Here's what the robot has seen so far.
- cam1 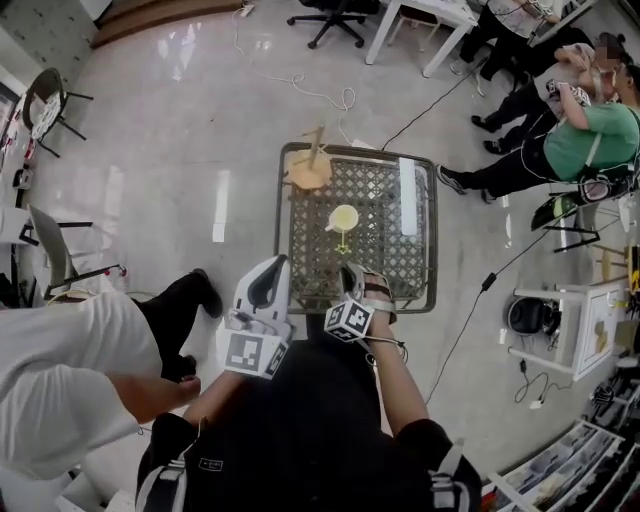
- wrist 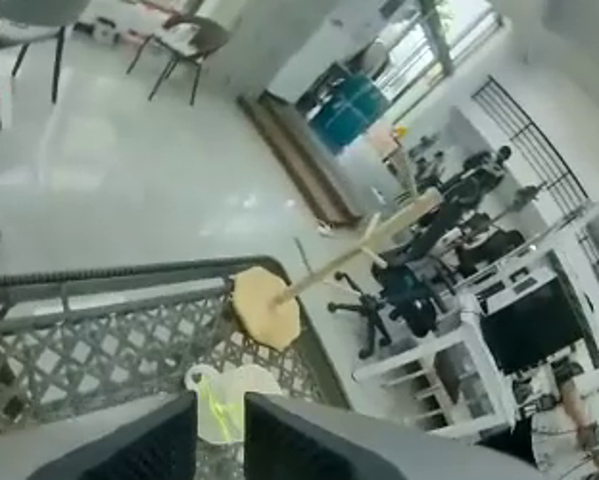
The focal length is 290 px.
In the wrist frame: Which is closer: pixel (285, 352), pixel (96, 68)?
Between pixel (285, 352) and pixel (96, 68), the lens is nearest to pixel (285, 352).
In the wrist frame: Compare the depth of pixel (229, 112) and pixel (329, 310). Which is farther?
Given pixel (229, 112) and pixel (329, 310), the farther one from the lens is pixel (229, 112).
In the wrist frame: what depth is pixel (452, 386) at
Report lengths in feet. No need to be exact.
Relative to the camera, pixel (452, 386) sits at a depth of 6ft.
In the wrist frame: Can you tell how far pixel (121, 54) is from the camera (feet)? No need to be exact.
The camera sees pixel (121, 54) at a depth of 7ft.
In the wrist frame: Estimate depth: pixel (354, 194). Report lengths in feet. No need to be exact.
Seen from the camera, pixel (354, 194) lies at a depth of 10ft.
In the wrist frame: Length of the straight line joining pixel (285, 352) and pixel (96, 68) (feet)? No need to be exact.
Between pixel (285, 352) and pixel (96, 68), the distance is 8ft.
